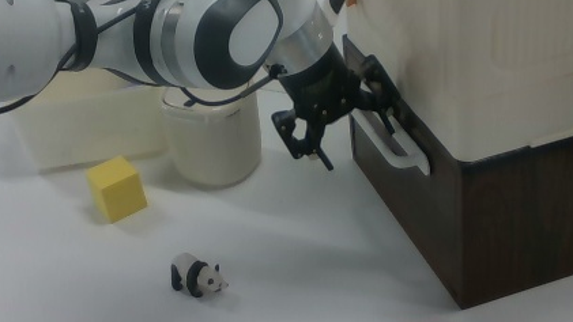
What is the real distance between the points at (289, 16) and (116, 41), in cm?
17.3
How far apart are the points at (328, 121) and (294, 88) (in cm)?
7.9
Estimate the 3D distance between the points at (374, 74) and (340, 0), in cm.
9.2
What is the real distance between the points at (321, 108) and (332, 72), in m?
0.060
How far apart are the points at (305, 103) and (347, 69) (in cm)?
6.1
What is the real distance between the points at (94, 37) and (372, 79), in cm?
32.3
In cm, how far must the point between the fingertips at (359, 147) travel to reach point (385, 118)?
5.3
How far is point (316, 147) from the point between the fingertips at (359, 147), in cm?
6.5
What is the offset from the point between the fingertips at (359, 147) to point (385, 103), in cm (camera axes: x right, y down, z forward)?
2.6, -5.1, -3.9
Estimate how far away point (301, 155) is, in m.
0.975
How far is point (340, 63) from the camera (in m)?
0.903
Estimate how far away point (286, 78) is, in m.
0.894
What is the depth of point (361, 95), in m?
0.968
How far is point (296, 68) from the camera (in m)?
0.865
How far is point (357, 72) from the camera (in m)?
0.941
